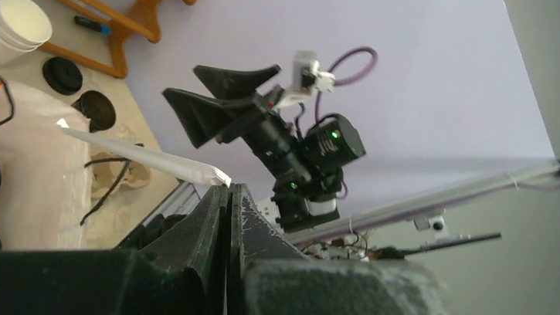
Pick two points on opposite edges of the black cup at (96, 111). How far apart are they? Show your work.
Physical size ~ 8.6 cm
Endpoints: (83, 93), (108, 128)
Size in the image = sqrt((108 - 83)**2 + (128 - 93)**2) = 43 px
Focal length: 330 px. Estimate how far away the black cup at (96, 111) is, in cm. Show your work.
Depth = focal length * physical size / size in the image = 330 * 8.6 / 43 = 66.0 cm
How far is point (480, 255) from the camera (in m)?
1.73
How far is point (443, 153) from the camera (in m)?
0.82
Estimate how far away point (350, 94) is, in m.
0.84
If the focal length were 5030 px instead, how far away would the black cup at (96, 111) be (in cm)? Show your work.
Depth = focal length * physical size / size in the image = 5030 * 8.6 / 43 = 1006.0 cm
